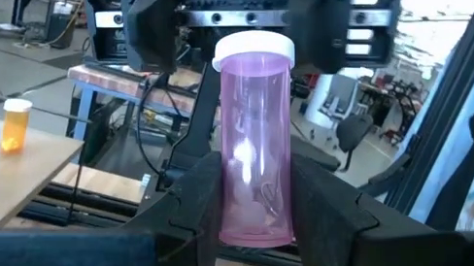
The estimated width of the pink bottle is 0.021 m.
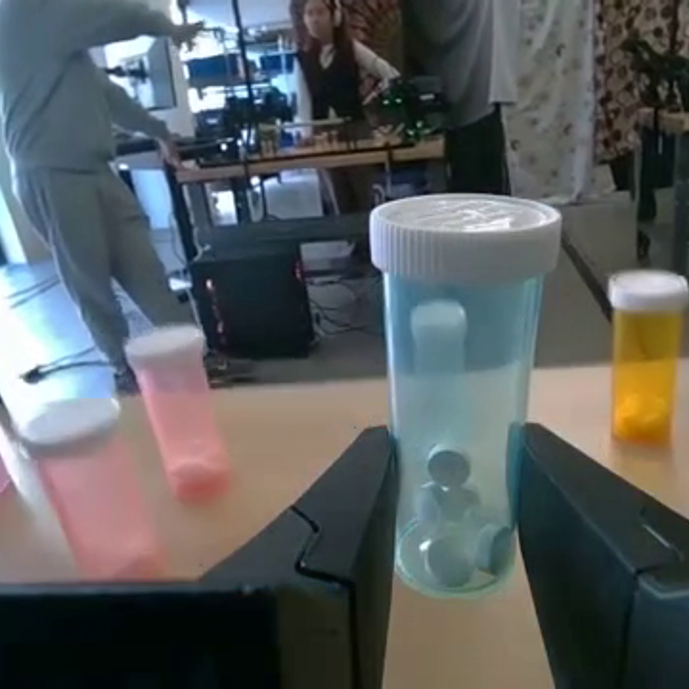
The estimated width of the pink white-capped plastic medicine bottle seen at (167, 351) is 0.022 m.
